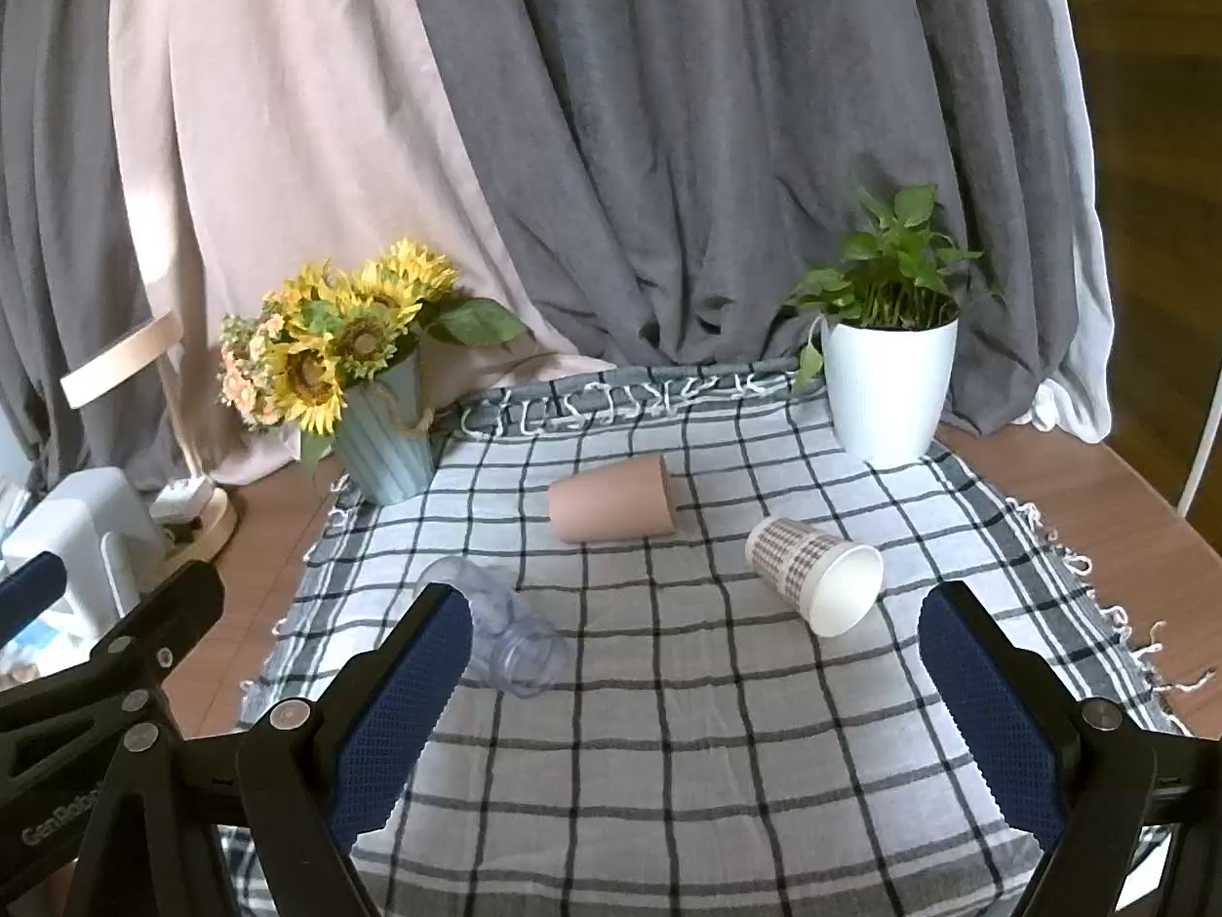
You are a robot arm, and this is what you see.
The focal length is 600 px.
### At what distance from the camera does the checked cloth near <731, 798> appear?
The camera is 316mm from the checked cloth near <731, 798>.

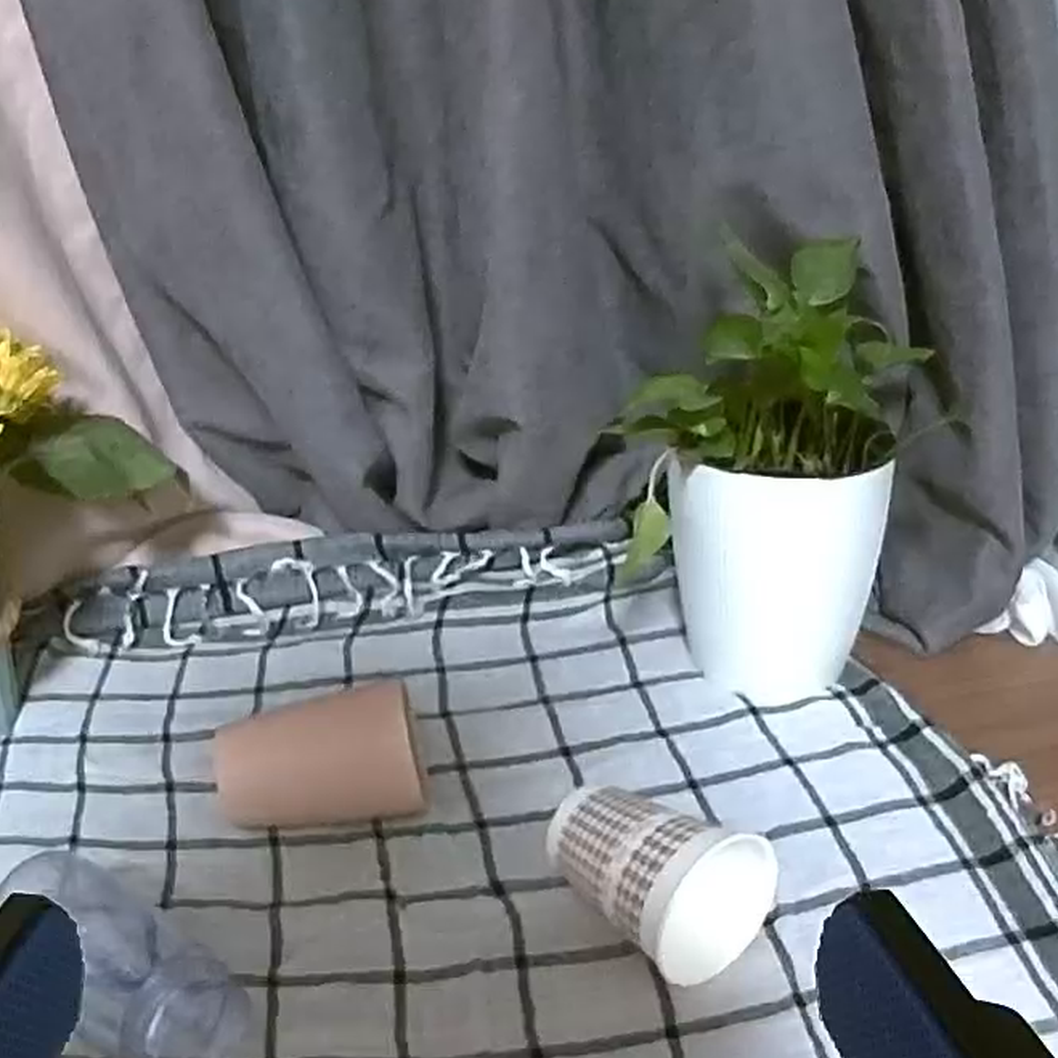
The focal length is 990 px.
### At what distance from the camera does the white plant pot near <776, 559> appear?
The camera is 547mm from the white plant pot near <776, 559>.

